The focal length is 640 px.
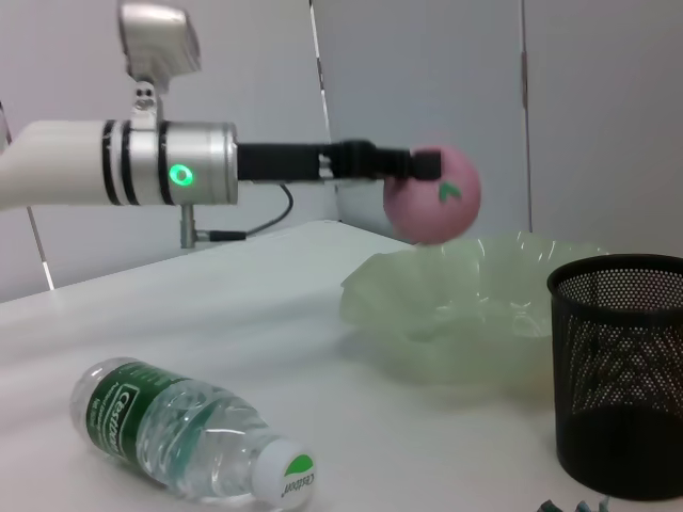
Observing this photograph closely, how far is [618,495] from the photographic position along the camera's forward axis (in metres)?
0.329

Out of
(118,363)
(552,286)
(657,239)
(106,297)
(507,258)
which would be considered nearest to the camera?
(552,286)

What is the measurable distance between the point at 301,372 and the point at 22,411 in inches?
8.51

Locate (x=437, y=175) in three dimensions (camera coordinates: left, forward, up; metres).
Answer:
(-0.058, 0.427, 0.054)

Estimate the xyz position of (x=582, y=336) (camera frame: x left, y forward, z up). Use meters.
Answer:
(-0.114, 0.318, -0.039)

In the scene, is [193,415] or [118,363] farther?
[118,363]

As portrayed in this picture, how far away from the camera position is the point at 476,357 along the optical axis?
424 mm

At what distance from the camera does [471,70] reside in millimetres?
627

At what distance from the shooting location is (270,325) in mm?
604

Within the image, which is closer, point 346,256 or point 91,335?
point 91,335

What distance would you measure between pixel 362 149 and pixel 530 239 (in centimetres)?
21.6

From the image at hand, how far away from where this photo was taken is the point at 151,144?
0.407 m

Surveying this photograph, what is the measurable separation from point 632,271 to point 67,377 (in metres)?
0.448

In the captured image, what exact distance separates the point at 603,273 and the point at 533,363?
7.9 cm

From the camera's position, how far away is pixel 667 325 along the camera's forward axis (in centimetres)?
29.4

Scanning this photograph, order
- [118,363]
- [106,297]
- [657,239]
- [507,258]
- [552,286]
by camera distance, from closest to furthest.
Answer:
[552,286] → [118,363] → [657,239] → [507,258] → [106,297]

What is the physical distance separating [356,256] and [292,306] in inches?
5.98

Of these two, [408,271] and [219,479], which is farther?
[408,271]

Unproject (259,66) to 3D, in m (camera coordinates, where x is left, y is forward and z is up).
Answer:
(0.118, 0.863, 0.254)

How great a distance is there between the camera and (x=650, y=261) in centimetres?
35.4

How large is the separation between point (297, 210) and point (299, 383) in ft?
1.597

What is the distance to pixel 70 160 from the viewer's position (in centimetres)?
40.2

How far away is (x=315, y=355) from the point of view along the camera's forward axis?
20.97 inches
